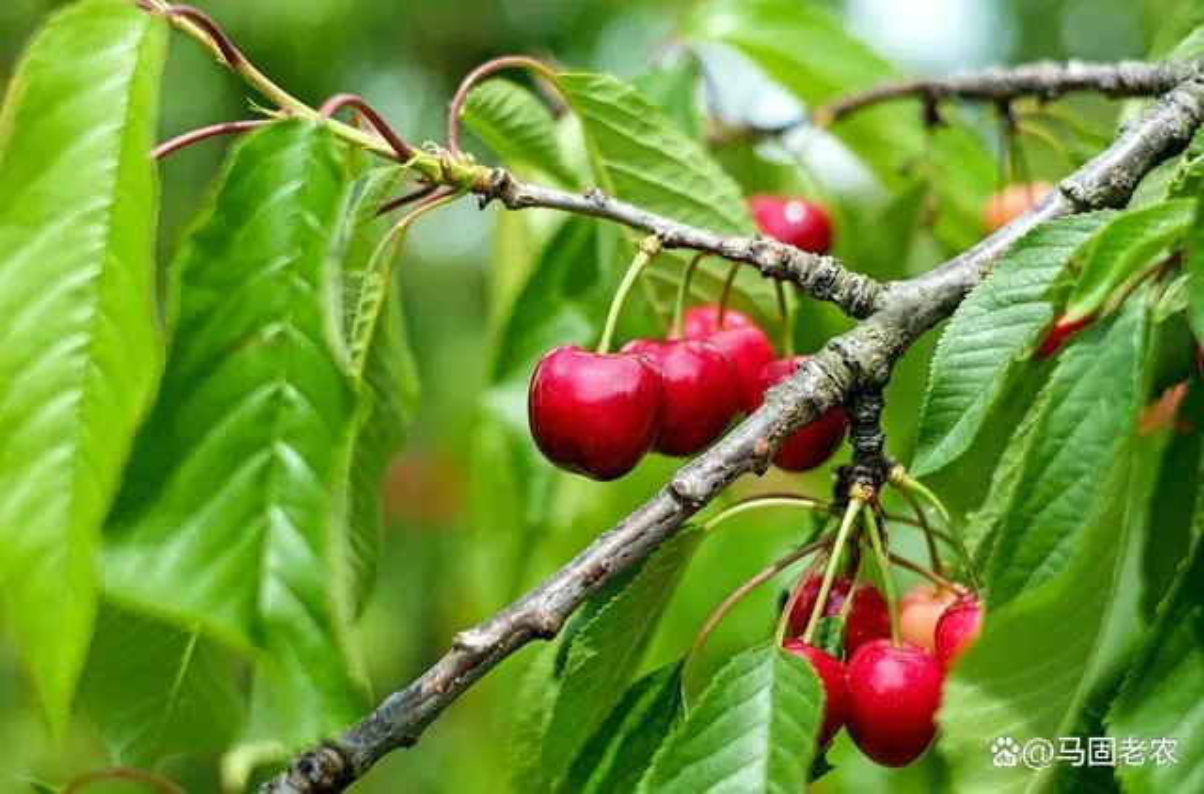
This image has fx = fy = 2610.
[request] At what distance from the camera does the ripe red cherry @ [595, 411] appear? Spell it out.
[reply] forty-seven centimetres
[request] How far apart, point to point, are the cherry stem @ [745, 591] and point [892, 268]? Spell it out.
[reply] eighteen centimetres
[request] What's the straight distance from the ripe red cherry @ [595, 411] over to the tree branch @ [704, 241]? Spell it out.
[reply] four centimetres
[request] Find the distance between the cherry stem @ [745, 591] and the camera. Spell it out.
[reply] forty-seven centimetres
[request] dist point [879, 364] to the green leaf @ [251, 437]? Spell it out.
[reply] eleven centimetres
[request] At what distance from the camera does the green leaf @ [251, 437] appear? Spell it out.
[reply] forty centimetres
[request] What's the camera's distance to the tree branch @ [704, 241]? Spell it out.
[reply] forty-eight centimetres
